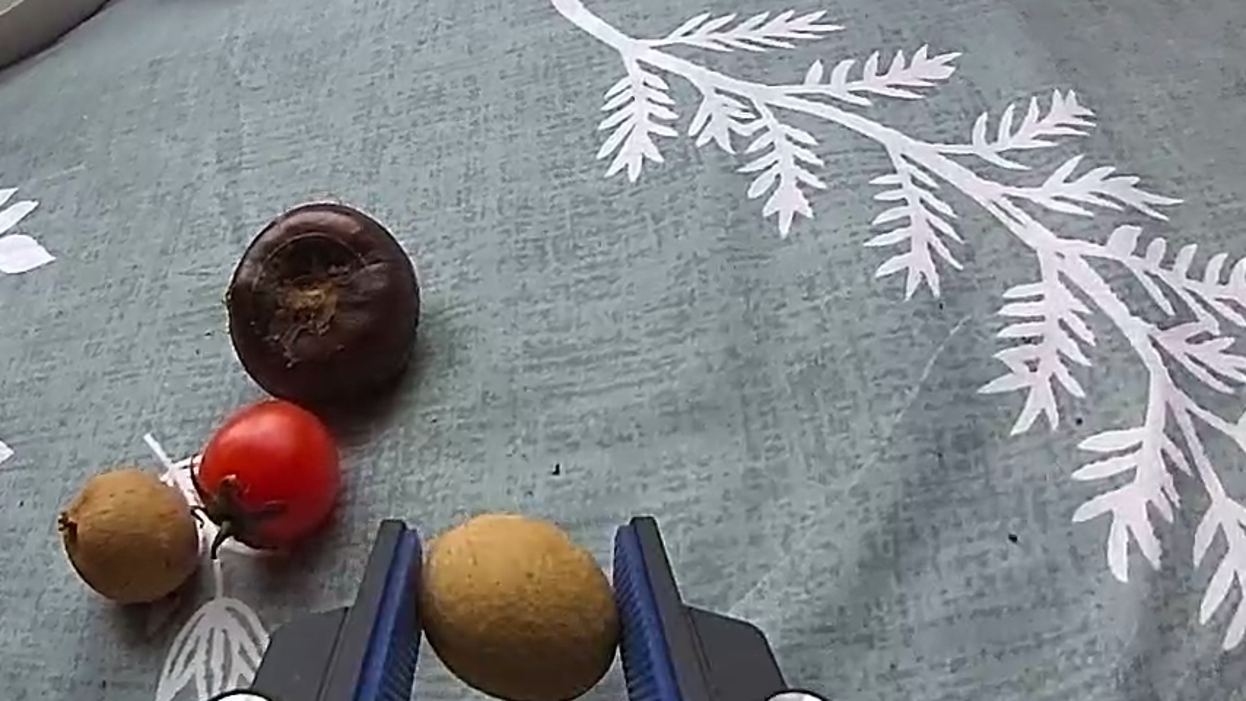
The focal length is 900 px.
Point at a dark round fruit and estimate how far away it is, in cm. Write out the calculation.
Position in the image: (326, 304)
Edges: (233, 268), (416, 346)
Span in the image = √((416 − 233)² + (346 − 268)²) = 199 px
Real span ≈ 4.2 cm
Distance from the camera = focal length × real span / span in the image = 900 × 4.2 / 199 = 19.0 cm
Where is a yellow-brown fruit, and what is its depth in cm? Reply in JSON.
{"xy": [520, 611], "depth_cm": 10.9}
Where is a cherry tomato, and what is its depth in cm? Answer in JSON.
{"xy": [272, 472], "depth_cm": 15.7}
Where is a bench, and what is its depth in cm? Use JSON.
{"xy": [819, 377], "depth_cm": 15.8}
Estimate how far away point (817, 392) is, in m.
0.16
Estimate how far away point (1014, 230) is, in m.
0.17
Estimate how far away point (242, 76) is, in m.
0.30
